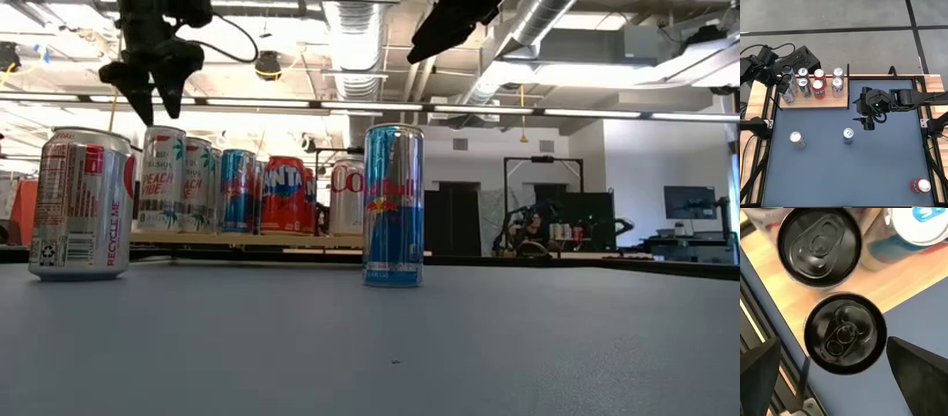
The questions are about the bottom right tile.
### sideways move needed to align with the white black-topped can near x=845, y=333?
right 0.009 meters

### what's the forward distance to the white black-topped can near x=845, y=333 from the fingertips along the tool axis
0.016 meters

